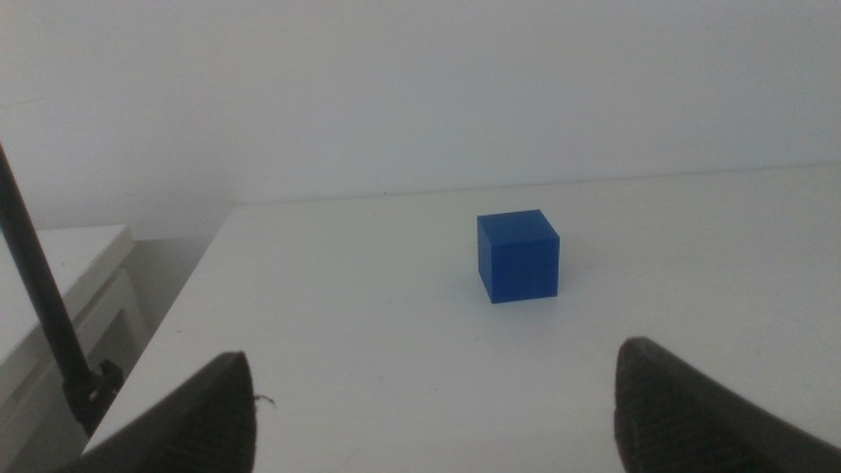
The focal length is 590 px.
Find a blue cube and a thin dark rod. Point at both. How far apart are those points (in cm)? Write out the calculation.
Blue cube: pixel (518, 235), depth ≈ 42.8 cm
Thin dark rod: pixel (19, 230), depth ≈ 41.1 cm
Offset in the image plane ≈ 34.7 cm
Depth offset = 42.8 − 41.1 = 1.7 cm
Straight-line distance = √(offset in the image plane² + depth offset²) = √(34.7² + 1.7²) = 34.7 cm
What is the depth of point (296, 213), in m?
0.634
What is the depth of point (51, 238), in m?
0.619
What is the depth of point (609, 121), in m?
0.619
